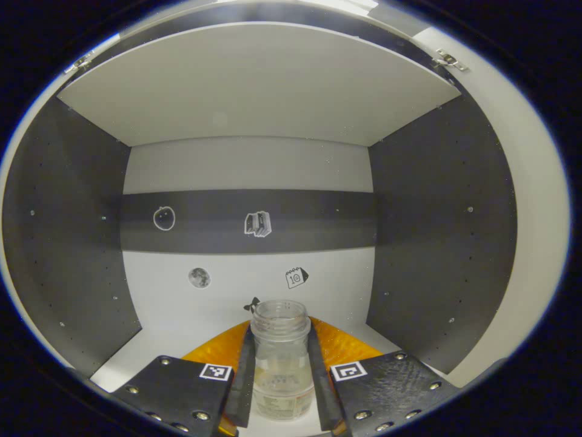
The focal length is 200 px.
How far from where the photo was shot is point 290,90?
19.7 centimetres

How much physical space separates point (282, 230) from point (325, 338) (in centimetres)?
24.6

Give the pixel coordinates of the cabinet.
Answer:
(63, 230)

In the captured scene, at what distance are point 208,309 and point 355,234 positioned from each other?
0.327 metres

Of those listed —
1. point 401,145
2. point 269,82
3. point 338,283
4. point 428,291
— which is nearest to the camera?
point 269,82

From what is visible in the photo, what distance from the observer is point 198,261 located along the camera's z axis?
29.9 cm

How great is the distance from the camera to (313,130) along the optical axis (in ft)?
1.037

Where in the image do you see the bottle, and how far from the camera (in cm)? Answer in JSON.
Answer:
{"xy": [280, 364], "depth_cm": 8.8}

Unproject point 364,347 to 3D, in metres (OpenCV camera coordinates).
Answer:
(0.045, 0.085, 0.084)

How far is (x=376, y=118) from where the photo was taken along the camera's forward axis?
0.833 feet

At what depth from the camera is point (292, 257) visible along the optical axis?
338 mm

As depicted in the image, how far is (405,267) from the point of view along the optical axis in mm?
279

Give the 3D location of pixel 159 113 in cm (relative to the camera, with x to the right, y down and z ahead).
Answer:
(-19.3, -18.3, 19.9)

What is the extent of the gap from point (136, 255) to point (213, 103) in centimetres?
32.2

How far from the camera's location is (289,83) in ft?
0.595

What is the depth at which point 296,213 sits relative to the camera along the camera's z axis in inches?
13.56

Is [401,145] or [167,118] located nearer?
[167,118]

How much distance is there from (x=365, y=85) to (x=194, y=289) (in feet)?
1.449

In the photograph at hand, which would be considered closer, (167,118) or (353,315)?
(167,118)
